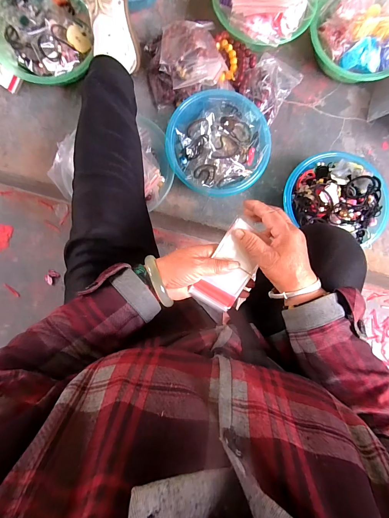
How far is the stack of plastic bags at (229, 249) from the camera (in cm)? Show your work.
Opposite edges: (260, 223), (206, 305)
Actual size ≈ 13.7 cm
Apparent size = √((260 − 206)² + (305 − 223)²) = 98 px
Focal length ≈ 260 px
Depth = focal length × actual size / apparent size = 260 × 13.7 / 98 = 36.3 cm
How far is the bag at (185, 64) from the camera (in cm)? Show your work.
Opposite edges: (176, 20), (176, 107)
Actual size ≈ 19.9 cm
Apparent size = 107 − 20 = 87 px
Depth = focal length × actual size / apparent size = 260 × 19.9 / 87 = 59.5 cm
